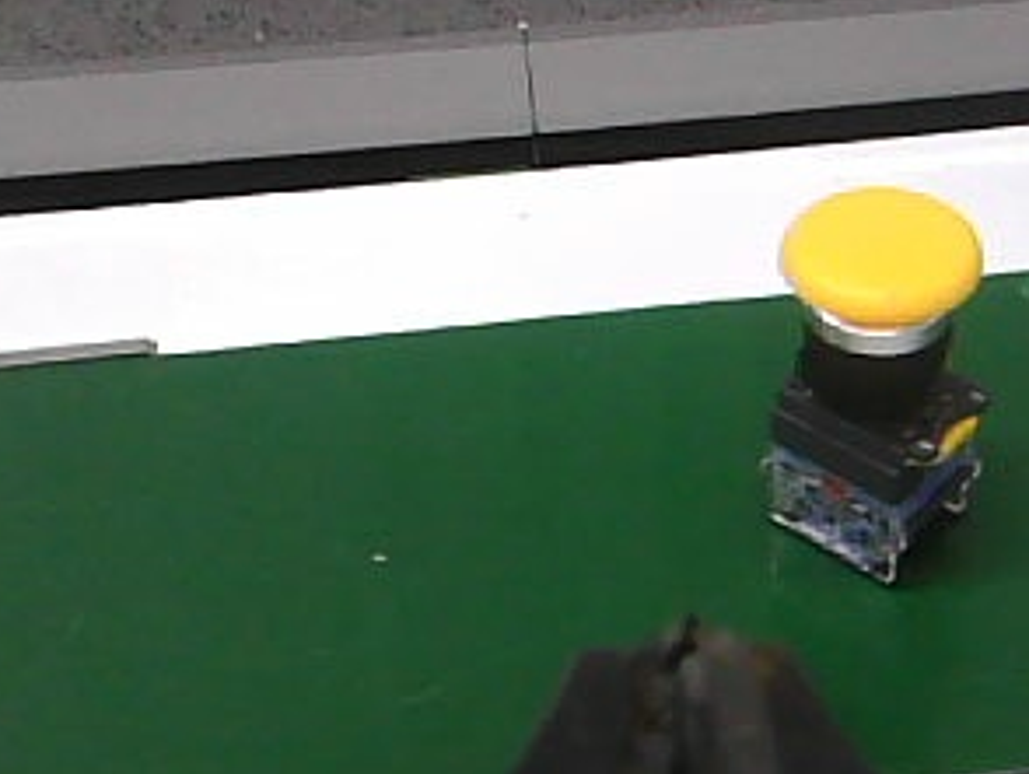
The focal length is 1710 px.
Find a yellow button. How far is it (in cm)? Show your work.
Position in the image: (876, 253)
Endpoints: (782, 257), (981, 257)
Size in the image = 981 - 782 = 199 px
Actual size ~ 3.6 cm
Distance from the camera = focal length * actual size / size in the image = 1710 * 3.6 / 199 = 30.9 cm
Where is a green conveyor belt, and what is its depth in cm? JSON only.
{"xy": [138, 618], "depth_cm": 35.7}
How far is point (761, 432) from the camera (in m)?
0.391
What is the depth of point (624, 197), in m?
0.579
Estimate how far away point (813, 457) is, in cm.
34.1
